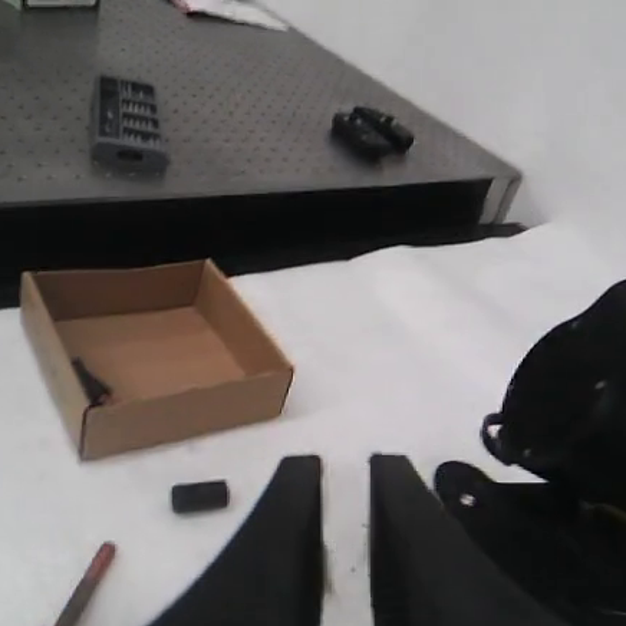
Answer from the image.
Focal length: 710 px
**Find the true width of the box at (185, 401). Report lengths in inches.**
6.2 in

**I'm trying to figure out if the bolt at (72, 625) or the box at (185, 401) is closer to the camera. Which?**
The bolt

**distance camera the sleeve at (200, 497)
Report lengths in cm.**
44.0 cm

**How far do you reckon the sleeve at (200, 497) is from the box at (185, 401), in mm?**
65 mm

